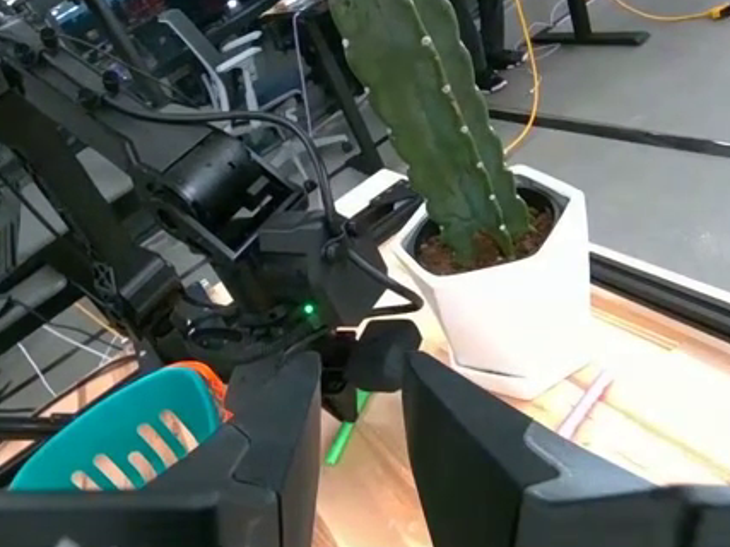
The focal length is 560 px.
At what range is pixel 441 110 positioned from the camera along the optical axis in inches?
13.77

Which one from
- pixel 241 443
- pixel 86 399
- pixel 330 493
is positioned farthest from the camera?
pixel 86 399

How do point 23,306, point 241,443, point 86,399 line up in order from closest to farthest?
point 241,443
point 86,399
point 23,306

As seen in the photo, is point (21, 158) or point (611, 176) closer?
point (21, 158)

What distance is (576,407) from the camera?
435 millimetres

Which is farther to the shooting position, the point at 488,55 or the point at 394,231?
the point at 488,55

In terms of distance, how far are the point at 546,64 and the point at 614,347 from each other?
300.4 centimetres

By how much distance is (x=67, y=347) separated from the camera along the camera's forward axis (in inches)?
110.16

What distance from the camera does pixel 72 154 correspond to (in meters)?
0.51

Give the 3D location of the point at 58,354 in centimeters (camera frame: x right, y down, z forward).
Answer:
(-162.5, 43.1, 279.2)

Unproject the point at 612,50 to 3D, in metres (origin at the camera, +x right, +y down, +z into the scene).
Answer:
(1.234, -1.121, 2.902)

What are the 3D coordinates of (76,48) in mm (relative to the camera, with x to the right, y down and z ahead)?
(-247, -192, 451)

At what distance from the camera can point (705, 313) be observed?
1.456 feet

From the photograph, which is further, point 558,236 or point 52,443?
point 52,443

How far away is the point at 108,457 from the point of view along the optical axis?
0.54 metres

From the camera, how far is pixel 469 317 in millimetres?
413

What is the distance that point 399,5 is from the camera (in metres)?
0.31

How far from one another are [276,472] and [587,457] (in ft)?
0.12

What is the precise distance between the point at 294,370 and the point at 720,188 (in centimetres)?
207.4

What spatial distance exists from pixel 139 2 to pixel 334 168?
145.5cm

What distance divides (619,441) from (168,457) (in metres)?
0.42

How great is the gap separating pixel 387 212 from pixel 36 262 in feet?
2.32

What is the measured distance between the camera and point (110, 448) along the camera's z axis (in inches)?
21.04
